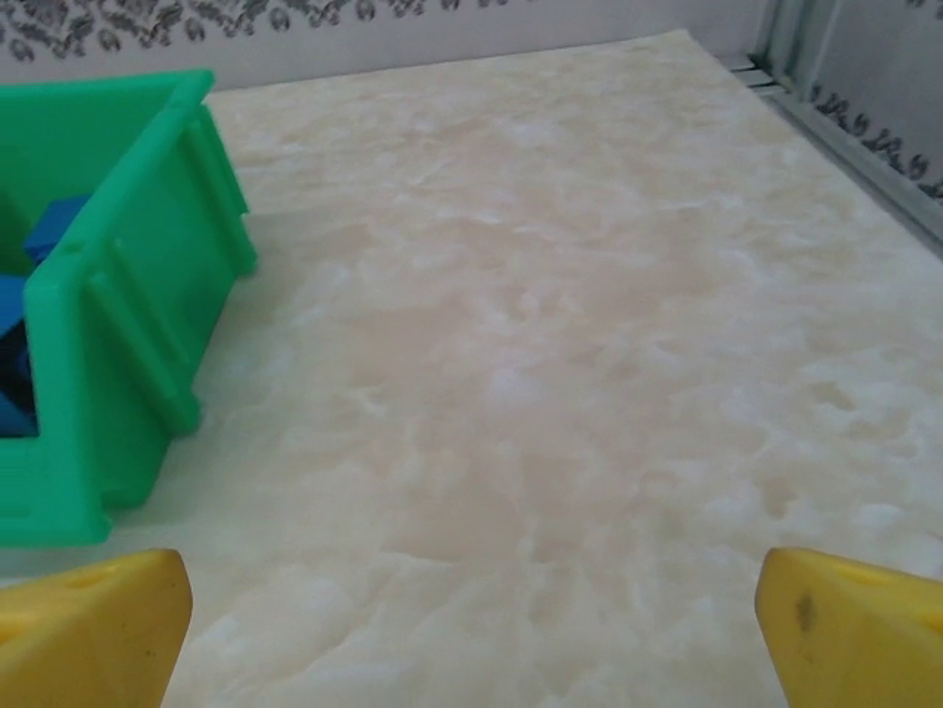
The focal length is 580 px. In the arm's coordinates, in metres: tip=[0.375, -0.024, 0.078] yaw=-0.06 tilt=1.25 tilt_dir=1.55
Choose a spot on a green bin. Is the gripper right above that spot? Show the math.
Green bin: pixel (133, 339)
Going straight down, the gripper lands at: (500, 703)
Error right in the image ≈ -0.099 m
Error up in the image ≈ 0.080 m
Image right, in the arm's axes = (cos(yaw), sin(yaw)) = (cos(-0.06), sin(-0.06)) = (0.998, -0.060)
Image up, in the arm's axes = (-sin(yaw), cos(yaw)) = (0.060, 0.998)
Move = error right × image right + error up × image up = -0.099 × (0.998, -0.060) + 0.080 × (0.060, 0.998) = (-0.094, 0.086) m
Goal = tip + move = (0.375, -0.024) + (-0.094, 0.086) = (0.281, 0.062) m
Distance to move = √((-0.094)² + 0.086²) = 0.127 m
Lined up (within 0.02 m)? 0.127 ≥ 0.02, so no
